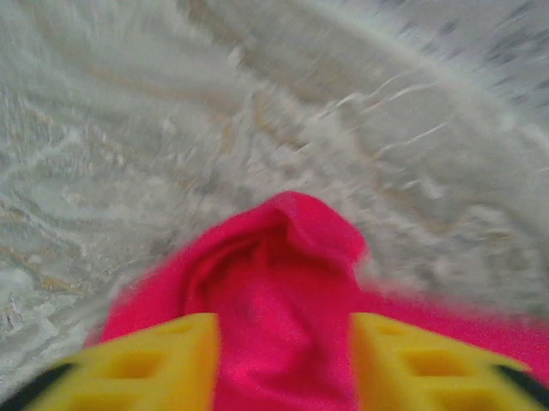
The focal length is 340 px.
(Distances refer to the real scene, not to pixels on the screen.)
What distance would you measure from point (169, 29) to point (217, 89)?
54 millimetres

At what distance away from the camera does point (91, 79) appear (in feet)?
0.72

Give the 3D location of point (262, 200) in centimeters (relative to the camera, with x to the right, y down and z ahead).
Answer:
(-1.1, -0.4, 24.2)

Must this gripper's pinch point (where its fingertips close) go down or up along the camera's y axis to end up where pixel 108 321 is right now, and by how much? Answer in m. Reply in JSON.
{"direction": "down", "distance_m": 0.036}

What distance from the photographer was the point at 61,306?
0.654ft

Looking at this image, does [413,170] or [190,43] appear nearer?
[190,43]

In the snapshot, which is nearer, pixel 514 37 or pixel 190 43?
pixel 190 43

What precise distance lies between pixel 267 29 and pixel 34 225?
0.21 metres

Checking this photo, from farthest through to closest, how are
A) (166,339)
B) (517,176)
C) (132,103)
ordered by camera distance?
1. (517,176)
2. (132,103)
3. (166,339)

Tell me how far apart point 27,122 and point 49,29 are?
0.210 feet

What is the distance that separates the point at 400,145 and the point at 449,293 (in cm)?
12.9

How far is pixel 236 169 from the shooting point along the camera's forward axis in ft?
0.78

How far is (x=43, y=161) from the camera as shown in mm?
206

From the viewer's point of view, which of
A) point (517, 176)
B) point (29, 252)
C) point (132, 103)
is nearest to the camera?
point (29, 252)

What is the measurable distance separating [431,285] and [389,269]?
0.04 metres

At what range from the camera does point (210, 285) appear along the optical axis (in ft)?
0.69

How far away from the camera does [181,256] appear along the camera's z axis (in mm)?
217

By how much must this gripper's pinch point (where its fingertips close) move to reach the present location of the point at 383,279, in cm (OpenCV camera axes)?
(8.0, 2.2, 16.8)

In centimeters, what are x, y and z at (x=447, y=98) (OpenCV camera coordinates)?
(15.2, -9.7, 30.0)

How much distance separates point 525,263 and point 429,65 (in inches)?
7.87

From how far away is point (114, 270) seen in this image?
0.21 meters

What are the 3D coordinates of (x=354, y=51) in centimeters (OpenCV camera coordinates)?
(6.3, -12.9, 27.9)

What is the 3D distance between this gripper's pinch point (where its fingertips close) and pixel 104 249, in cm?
16.1

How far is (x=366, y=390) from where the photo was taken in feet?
0.25

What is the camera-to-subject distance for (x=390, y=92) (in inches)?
11.16

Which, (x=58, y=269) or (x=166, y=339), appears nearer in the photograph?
(x=166, y=339)

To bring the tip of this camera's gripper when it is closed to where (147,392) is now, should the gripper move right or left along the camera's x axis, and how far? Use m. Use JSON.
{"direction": "left", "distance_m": 0.023}
